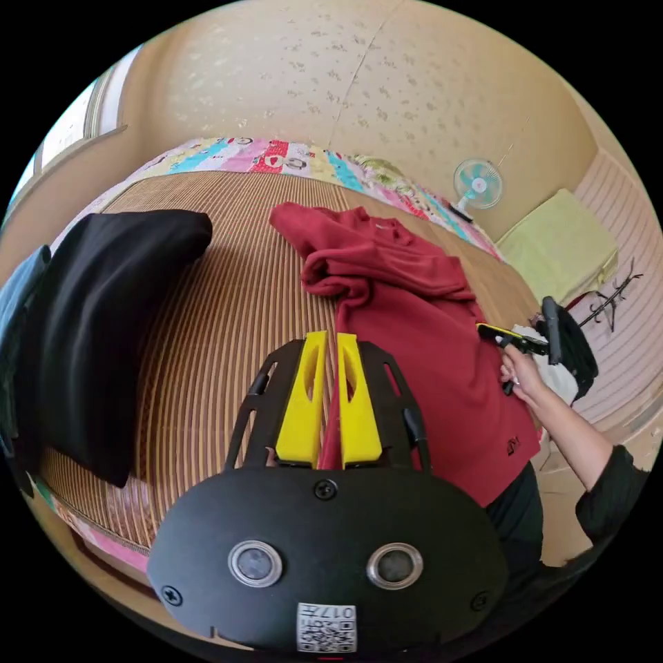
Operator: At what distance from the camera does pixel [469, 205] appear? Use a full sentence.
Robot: From the lens, pixel [469, 205] is about 104.4 cm away.
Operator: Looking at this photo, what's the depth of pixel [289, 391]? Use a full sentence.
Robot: The depth of pixel [289, 391] is 8.3 cm.
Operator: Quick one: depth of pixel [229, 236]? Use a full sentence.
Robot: Looking through the camera, pixel [229, 236] is about 29.1 cm away.
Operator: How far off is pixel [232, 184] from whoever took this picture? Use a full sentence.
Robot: Along the camera's viewing axis, pixel [232, 184] is 39.6 cm out.
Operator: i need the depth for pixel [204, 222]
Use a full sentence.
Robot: The camera sees pixel [204, 222] at a depth of 19.7 cm.
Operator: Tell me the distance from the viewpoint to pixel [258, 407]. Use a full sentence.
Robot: From the viewpoint of this photo, pixel [258, 407] is 7.5 cm away.
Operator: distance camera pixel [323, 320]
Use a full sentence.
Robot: In this image, the depth of pixel [323, 320] is roughly 25.9 cm.
